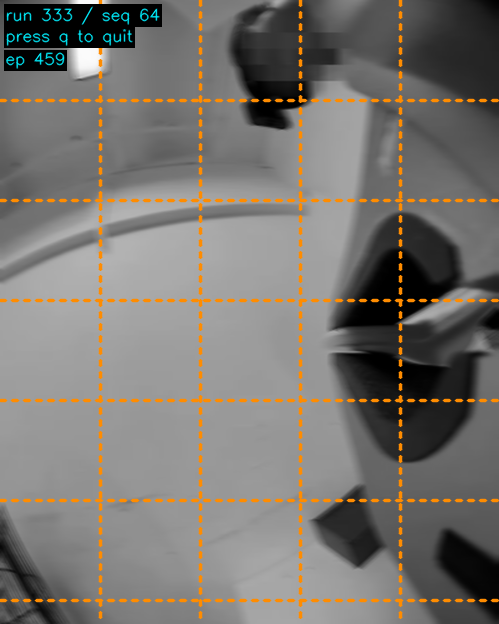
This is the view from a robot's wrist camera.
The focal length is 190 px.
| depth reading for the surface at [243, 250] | 89.7 cm |
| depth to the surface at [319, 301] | 76.0 cm |
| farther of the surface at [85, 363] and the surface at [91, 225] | The surface at [91, 225] |
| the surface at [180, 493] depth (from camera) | 29.5 cm |
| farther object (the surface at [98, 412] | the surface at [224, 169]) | The surface at [224, 169] |
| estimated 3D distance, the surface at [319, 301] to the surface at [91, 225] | 121.0 cm |
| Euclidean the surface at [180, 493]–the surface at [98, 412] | 30.3 cm |
